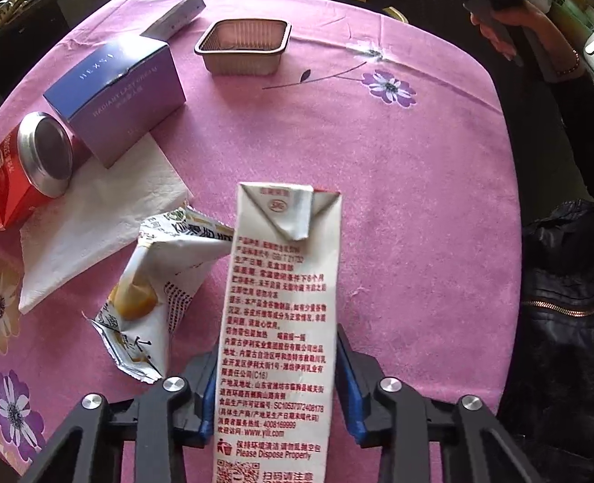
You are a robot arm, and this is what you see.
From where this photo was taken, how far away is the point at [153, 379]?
8.5 centimetres from the camera.

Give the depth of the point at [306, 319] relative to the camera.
Depth: 8.5 centimetres.

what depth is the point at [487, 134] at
19.5 centimetres.

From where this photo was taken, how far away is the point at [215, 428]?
That's 6.6 centimetres.

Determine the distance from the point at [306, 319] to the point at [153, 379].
I'd say 6.2 centimetres.

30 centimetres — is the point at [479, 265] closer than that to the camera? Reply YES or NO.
YES

